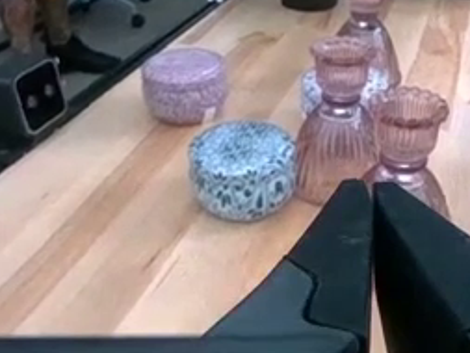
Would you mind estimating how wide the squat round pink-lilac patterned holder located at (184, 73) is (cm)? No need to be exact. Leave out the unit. 6
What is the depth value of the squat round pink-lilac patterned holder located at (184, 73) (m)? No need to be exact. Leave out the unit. 0.44
